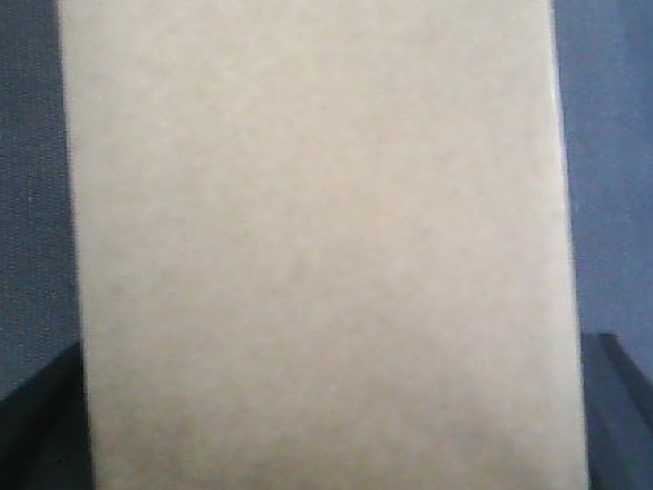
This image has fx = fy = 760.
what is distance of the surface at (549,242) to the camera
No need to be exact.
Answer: 8 centimeters or so.
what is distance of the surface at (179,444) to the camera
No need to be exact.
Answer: 8 centimeters or so.
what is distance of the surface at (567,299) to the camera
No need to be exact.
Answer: 8 centimeters or so.
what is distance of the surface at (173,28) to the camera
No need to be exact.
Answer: 8 centimeters or so.
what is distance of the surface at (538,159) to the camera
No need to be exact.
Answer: 8 centimeters or so.
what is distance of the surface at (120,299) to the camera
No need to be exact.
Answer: 8 centimeters or so.
